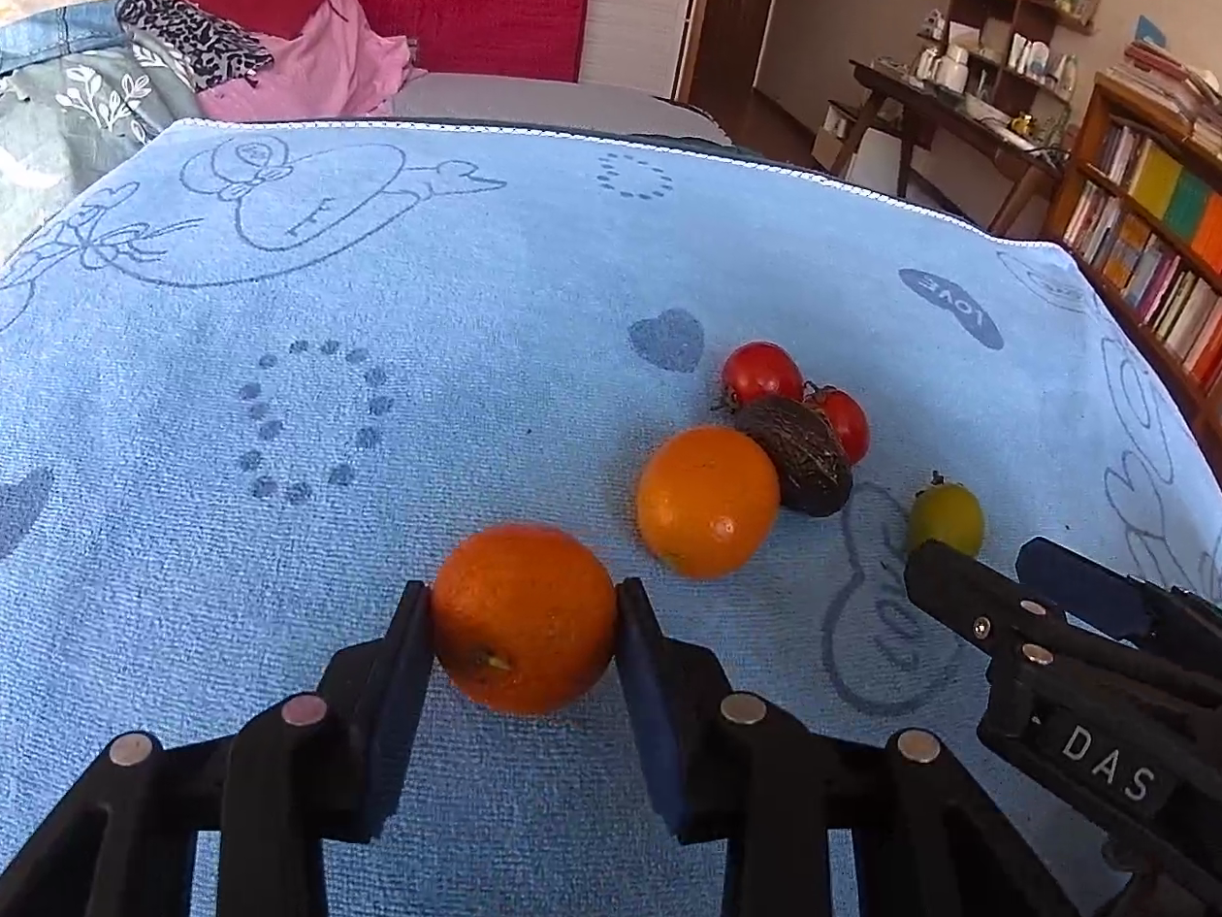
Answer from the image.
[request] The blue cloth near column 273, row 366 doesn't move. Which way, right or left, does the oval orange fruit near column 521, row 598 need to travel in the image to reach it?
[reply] left
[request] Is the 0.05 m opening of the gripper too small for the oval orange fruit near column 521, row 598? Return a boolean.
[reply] false
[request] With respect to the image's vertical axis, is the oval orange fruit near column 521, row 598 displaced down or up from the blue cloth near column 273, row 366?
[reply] down
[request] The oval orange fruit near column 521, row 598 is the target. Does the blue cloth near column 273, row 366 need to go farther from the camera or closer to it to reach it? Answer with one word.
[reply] closer
